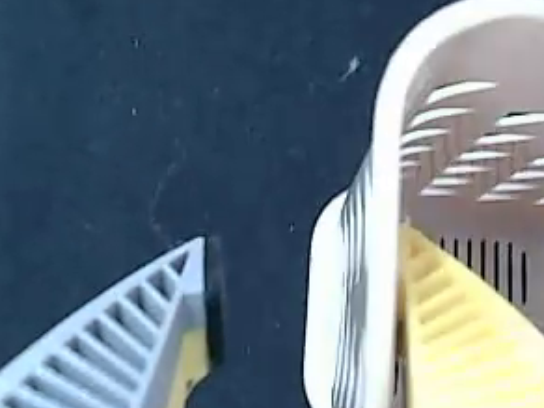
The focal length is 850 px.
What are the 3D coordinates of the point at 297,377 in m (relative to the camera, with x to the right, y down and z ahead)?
(0.007, 0.048, 0.241)

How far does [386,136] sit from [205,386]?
0.145 metres

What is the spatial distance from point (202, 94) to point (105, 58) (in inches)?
1.25

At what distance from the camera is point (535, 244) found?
235 mm

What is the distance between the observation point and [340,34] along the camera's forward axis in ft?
0.843

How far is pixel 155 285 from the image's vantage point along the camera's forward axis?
117mm

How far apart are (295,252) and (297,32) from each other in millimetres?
67

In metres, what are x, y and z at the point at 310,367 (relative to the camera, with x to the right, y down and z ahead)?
(0.011, 0.046, 0.242)

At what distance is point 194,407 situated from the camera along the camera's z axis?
24.1 centimetres

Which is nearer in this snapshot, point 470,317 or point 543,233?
point 470,317

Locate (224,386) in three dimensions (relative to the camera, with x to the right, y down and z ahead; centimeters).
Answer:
(-1.3, 5.0, 24.1)

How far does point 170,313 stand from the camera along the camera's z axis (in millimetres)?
108

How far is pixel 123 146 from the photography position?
0.822 feet

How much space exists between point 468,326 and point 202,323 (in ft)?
0.113

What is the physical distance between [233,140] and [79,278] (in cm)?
6.0

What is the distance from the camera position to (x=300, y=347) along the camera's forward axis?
0.243 meters

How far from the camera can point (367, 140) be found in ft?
0.826

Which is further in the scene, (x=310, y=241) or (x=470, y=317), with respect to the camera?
(x=310, y=241)

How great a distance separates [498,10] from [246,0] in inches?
6.11

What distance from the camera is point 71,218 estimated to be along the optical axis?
0.247 m
